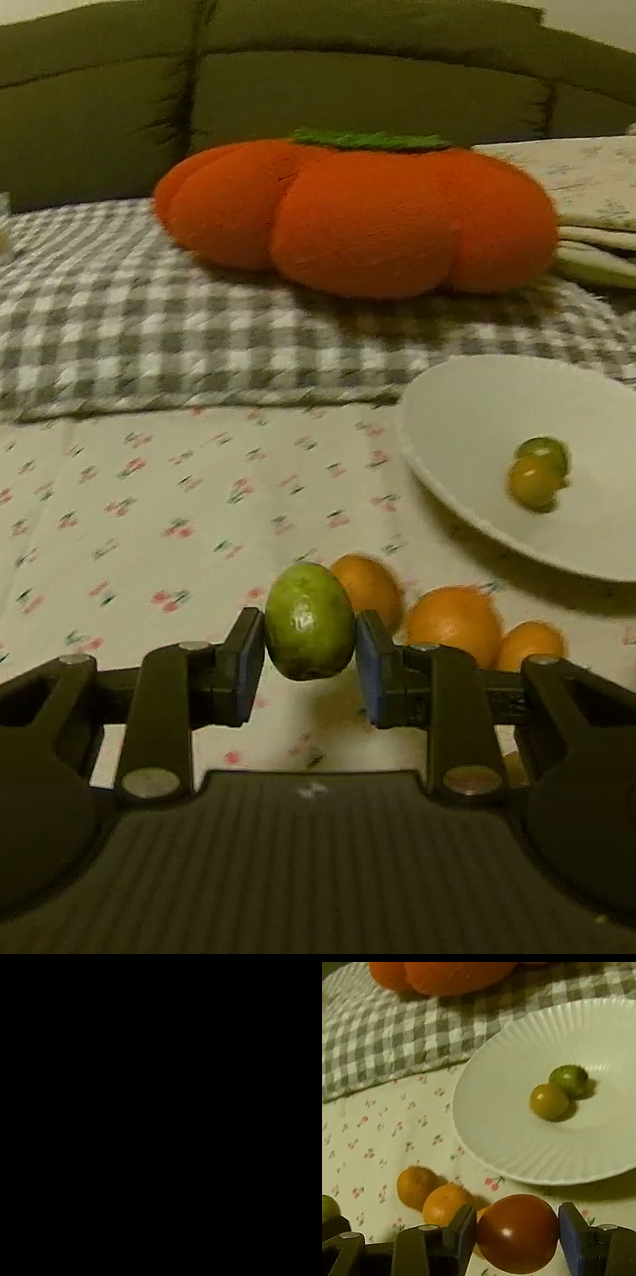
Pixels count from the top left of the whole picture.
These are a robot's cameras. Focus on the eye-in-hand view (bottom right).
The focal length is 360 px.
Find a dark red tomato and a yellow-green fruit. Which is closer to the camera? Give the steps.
Dark red tomato: at (518, 1233), depth ≈ 12.3 cm
Yellow-green fruit: at (549, 1101), depth ≈ 29.0 cm
Compare the depths: 12.3 < 29.0
Closer: dark red tomato
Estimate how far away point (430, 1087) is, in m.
0.40
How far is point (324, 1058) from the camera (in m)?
0.45
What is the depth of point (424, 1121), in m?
0.36
